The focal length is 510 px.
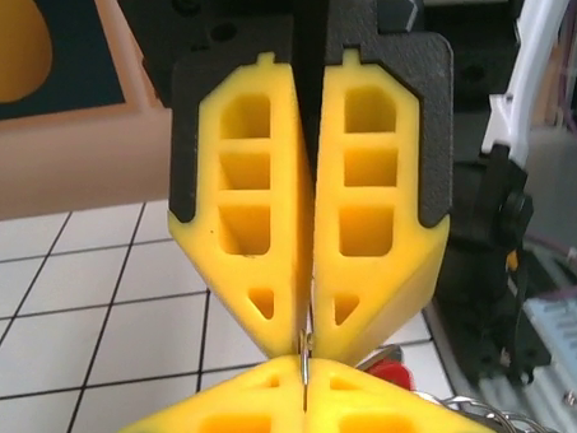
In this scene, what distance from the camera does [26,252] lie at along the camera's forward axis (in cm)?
61.0

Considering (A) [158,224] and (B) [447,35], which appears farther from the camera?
(A) [158,224]

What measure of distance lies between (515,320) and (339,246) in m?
0.368

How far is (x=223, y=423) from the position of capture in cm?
7.3

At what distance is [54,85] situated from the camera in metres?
0.666

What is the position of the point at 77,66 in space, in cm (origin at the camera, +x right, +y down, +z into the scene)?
(-27.6, -19.6, 65.4)

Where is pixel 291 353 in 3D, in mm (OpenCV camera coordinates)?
(1, 25, 94)

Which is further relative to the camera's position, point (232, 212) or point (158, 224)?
point (158, 224)

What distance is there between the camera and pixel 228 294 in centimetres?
9.8

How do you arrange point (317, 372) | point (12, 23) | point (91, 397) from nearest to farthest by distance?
point (317, 372) → point (91, 397) → point (12, 23)

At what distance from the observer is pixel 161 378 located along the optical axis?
43.0cm

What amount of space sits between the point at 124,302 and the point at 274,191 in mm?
454

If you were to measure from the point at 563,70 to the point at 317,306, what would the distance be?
705 millimetres

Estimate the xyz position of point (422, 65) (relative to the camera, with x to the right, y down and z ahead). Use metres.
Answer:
(0.027, -0.030, 0.099)

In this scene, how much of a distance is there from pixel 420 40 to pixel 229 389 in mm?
75

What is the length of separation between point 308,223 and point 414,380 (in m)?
0.324

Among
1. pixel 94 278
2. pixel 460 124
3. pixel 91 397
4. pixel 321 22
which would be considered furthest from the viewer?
pixel 94 278

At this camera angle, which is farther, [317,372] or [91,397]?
[91,397]

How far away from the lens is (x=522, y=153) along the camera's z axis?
0.373 meters

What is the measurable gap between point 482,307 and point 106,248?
0.417 meters

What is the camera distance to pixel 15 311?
52.4 cm

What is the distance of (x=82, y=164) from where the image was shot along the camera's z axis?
2.372ft

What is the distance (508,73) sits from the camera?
0.436 feet
